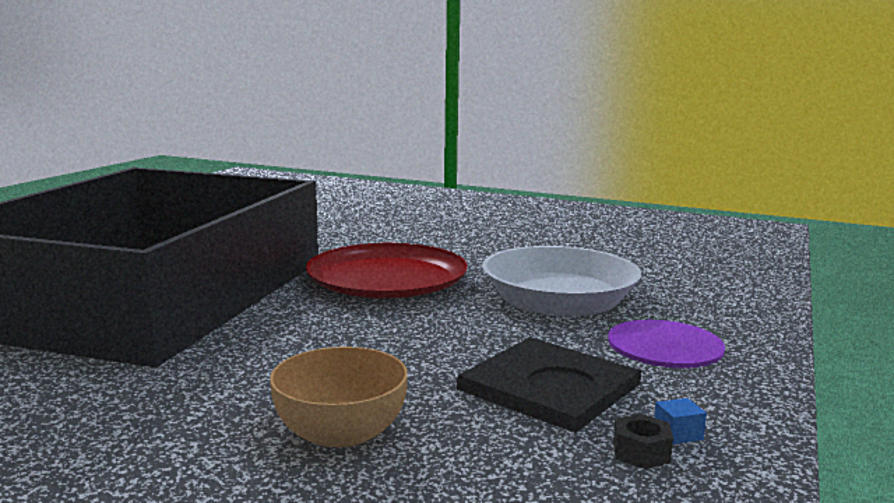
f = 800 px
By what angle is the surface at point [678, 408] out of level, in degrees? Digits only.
1
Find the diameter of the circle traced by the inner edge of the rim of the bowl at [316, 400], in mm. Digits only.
81
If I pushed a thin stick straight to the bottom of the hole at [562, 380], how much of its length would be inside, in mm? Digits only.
3
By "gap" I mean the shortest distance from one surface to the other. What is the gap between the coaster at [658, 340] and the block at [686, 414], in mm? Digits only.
88
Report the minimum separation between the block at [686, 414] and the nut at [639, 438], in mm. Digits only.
5
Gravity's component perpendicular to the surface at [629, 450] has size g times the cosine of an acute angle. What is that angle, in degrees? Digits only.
90
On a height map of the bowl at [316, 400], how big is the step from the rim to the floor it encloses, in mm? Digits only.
33
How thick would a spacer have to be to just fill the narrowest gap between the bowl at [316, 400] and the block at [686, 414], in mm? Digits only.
158
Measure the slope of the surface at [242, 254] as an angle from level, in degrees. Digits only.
90
